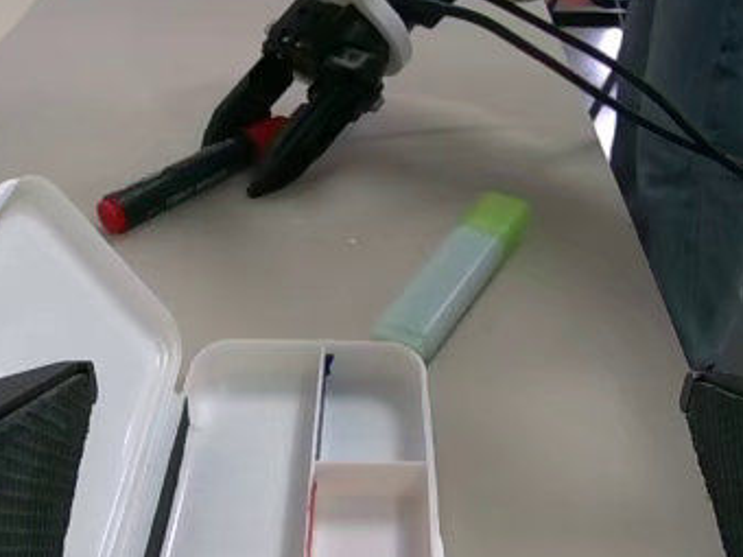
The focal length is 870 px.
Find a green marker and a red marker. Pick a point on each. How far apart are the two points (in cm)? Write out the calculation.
Green marker: at (453, 278), depth ≈ 36.6 cm
Red marker: at (132, 206), depth ≈ 40.8 cm
Offset in the image plane ≈ 14.9 cm
Depth offset = 40.8 − 36.6 = 4.2 cm
Distance = √(offset in the image plane² + depth offset²) = √(14.9² + 4.2²) = 15.5 cm
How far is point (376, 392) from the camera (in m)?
0.32
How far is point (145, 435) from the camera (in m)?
0.30
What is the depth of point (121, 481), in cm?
27.9
